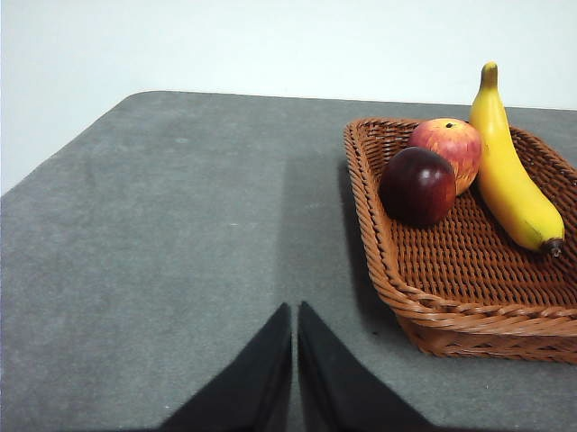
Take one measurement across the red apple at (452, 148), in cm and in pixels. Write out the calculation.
Actual size ≈ 6.5 cm
Edges: (426, 121), (476, 172)
Apparent size = √((476 - 426)² + (172 - 121)²) = 71 px
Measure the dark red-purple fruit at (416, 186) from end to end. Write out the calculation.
Actual size ≈ 6.1 cm
Edges: (381, 177), (455, 196)
Apparent size = √((455 - 381)² + (196 - 177)²) = 76 px
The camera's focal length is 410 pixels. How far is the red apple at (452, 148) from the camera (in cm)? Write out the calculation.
Distance from the camera = focal length × actual size / apparent size = 410 × 6.5 / 71 = 37.5 cm
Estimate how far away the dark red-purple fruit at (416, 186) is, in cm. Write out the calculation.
Distance from the camera = focal length × actual size / apparent size = 410 × 6.1 / 76 = 32.9 cm
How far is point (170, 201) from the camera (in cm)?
39.2
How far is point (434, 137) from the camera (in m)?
0.37
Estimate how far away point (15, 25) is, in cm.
62.9
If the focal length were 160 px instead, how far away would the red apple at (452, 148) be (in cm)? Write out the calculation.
Distance from the camera = focal length × actual size / apparent size = 160 × 6.5 / 71 = 14.6 cm
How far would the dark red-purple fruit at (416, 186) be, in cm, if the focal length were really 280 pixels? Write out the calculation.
Distance from the camera = focal length × actual size / apparent size = 280 × 6.1 / 76 = 22.5 cm
